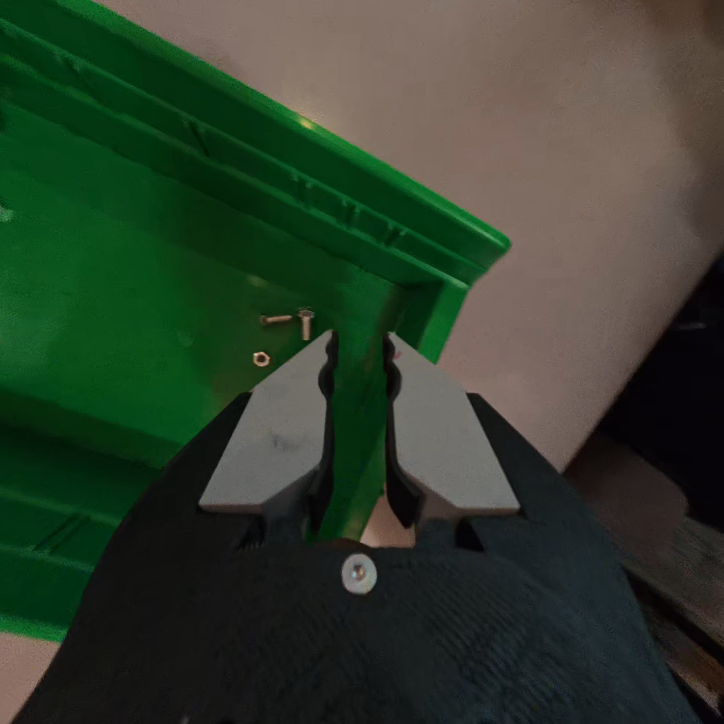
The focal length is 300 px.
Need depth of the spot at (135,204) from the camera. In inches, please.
Approximately 7.4 inches.
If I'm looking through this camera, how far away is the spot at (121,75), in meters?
About 0.113 meters.
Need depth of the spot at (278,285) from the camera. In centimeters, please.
About 20.6 centimeters from the camera.
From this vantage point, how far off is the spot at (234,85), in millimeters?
101 millimeters, roughly.
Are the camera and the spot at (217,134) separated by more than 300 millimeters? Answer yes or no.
No
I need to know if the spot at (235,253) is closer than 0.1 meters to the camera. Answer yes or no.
No
